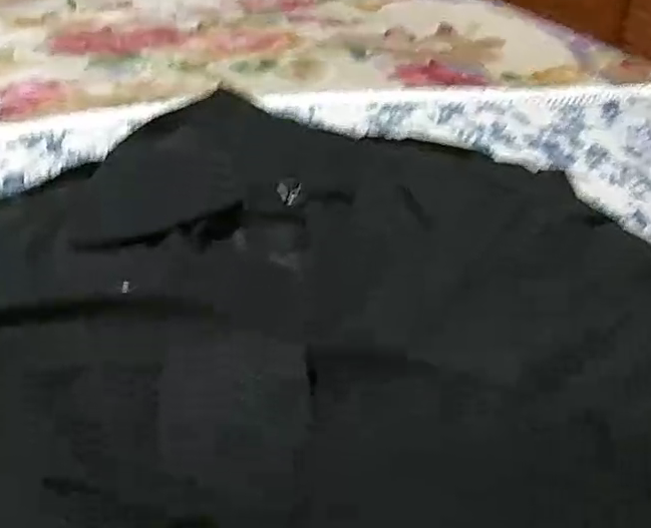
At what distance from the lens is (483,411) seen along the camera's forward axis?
0.714 feet

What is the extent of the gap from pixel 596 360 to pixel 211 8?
3.111 ft

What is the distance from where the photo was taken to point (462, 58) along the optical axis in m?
0.749

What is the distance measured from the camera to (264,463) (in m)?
0.187

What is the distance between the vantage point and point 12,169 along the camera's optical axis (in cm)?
40.8

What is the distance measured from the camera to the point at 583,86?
2.197ft

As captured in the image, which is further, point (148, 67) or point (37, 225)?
point (148, 67)

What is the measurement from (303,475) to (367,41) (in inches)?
28.02

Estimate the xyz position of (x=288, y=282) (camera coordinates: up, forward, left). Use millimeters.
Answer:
(-8, 287, 17)

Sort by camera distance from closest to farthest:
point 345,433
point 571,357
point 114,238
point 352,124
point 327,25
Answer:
point 345,433
point 571,357
point 114,238
point 352,124
point 327,25

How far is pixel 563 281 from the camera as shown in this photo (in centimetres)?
29.6

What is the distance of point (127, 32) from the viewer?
2.717 ft

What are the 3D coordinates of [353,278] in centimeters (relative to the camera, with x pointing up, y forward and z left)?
(-0.6, 29.6, -1.3)

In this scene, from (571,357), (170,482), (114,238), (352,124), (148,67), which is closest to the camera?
(170,482)

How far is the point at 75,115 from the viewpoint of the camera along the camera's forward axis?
0.506 metres

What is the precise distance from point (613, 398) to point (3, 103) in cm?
57.0

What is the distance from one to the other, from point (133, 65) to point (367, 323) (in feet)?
1.700

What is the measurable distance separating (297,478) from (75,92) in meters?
0.505

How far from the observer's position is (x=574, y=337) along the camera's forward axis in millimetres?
261

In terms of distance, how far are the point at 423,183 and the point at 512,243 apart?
7.8cm

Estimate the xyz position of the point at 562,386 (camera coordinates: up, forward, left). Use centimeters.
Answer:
(-4.5, 23.5, -9.6)

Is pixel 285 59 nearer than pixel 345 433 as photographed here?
No

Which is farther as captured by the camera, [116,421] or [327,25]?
[327,25]
